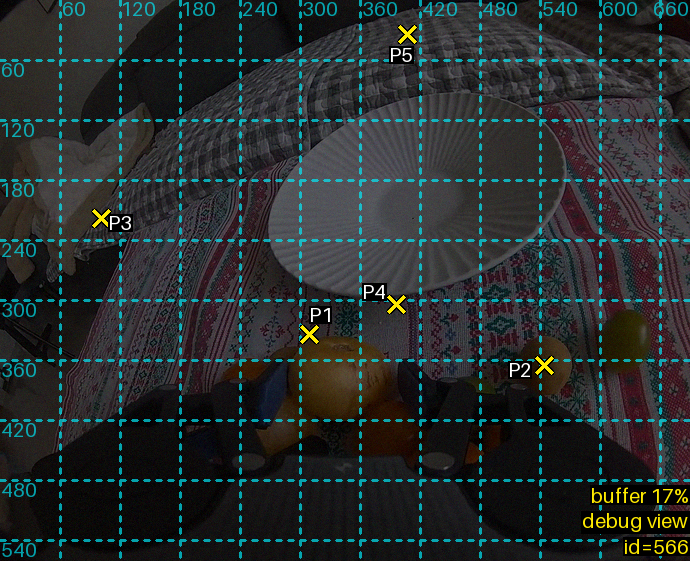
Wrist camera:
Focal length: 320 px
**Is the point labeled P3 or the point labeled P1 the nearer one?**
the point labeled P1

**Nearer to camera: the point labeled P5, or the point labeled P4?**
the point labeled P4

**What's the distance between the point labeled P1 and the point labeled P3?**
29.0 inches

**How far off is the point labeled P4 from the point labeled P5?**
18.6 inches

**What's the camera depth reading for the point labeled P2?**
4.7 inches

